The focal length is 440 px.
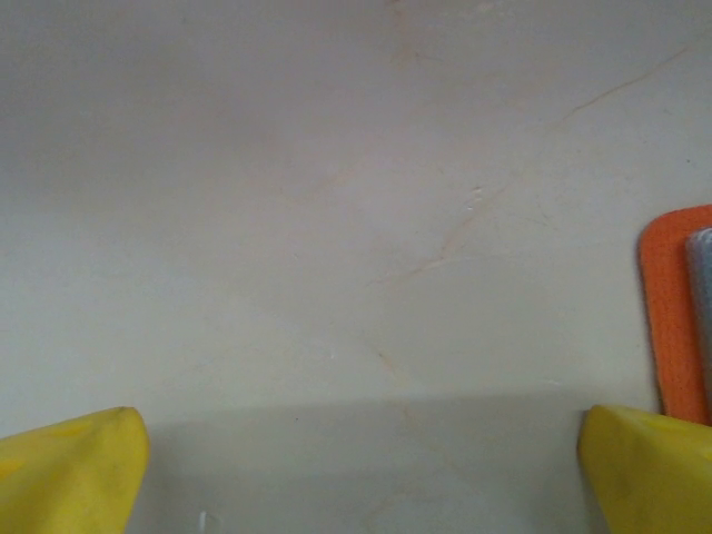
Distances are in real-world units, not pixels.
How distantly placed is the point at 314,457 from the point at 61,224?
8.6 cm

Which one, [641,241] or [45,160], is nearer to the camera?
[641,241]

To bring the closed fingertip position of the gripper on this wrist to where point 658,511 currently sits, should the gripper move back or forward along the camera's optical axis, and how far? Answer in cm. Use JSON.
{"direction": "back", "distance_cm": 2.3}

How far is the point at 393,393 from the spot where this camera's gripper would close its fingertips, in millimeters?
11

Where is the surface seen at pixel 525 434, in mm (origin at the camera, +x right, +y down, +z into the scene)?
(37, 37, 95)

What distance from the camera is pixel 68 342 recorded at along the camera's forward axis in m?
0.11

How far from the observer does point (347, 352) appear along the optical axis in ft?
0.33

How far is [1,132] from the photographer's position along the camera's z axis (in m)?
0.11

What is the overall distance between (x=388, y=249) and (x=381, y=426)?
40 mm

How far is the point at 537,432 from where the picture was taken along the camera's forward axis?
0.09m

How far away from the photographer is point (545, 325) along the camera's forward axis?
0.09 metres

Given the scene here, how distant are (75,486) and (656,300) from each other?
0.12m

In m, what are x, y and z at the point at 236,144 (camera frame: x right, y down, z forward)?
(-0.028, -0.029, 0.102)

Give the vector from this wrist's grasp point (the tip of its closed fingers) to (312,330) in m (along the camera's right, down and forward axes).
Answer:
(-0.012, -0.020, 0.008)

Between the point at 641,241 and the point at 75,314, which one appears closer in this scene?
the point at 641,241

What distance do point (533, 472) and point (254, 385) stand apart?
66 mm

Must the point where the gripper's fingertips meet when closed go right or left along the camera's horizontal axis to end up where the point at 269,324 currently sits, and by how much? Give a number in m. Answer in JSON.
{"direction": "left", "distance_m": 0.022}

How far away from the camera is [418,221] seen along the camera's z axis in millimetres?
96

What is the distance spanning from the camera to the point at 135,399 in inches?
4.29

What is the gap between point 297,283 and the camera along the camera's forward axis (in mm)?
101

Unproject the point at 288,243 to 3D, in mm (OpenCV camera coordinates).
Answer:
(-16, -5, 101)

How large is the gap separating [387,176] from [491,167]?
0.02 m

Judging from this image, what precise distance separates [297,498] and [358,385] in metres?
0.03

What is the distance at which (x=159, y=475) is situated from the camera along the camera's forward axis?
0.357 feet
